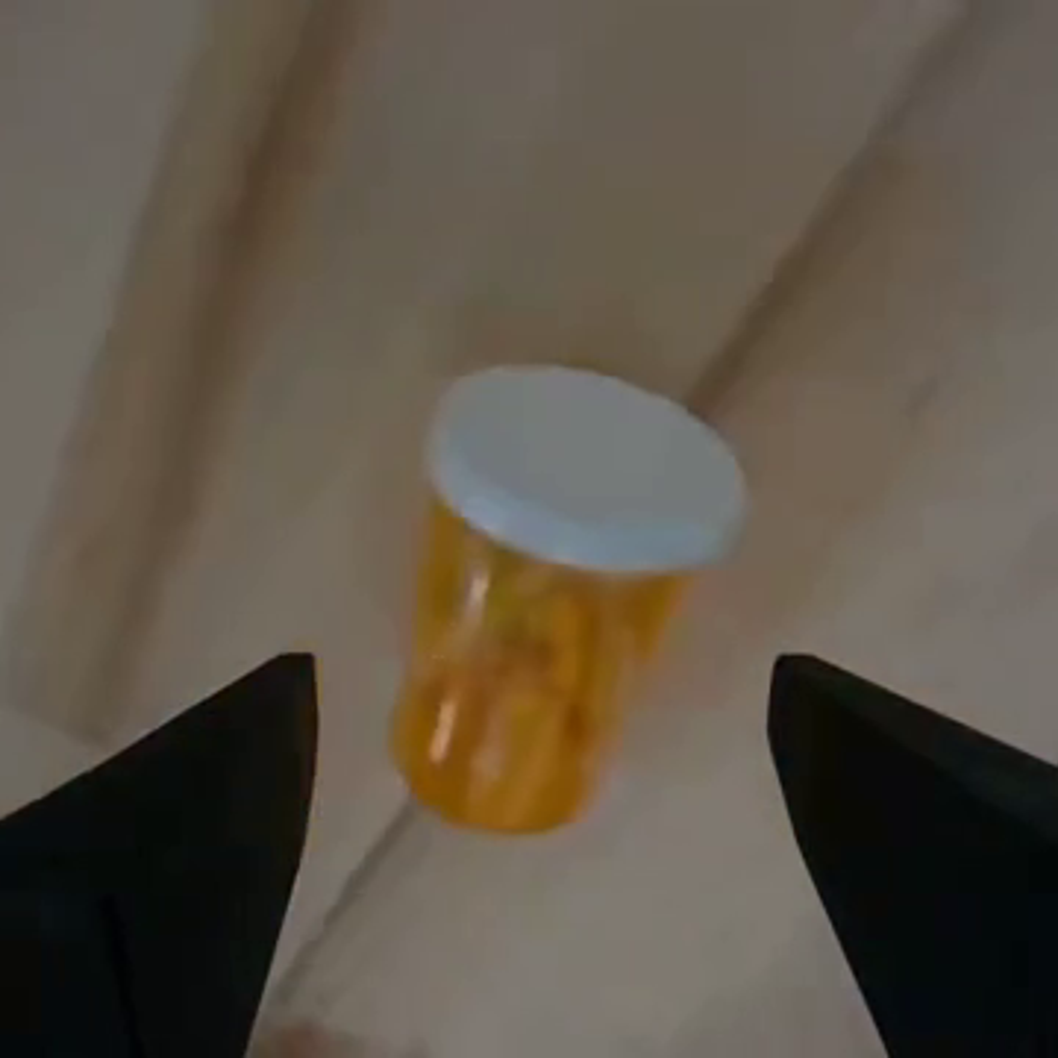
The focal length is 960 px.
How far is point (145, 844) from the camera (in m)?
0.06
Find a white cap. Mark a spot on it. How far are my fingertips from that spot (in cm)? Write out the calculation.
Where the fingertips would meet: at (559, 704), depth ≈ 11.0 cm
White cap: at (577, 468), depth ≈ 13.3 cm
Forward = object depth − fingertip depth = 13.3 − 11.0 = 2.3 cm
Right of the fingertips ≈ 0.5 cm
Down from the fingertips ≈ -2.9 cm
Straight-line distance = √(forward² + right² + down²) = √(2.3² + 0.5² + (-2.9)²) = 3.7 cm
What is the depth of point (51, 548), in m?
0.19
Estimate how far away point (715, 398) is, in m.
0.16
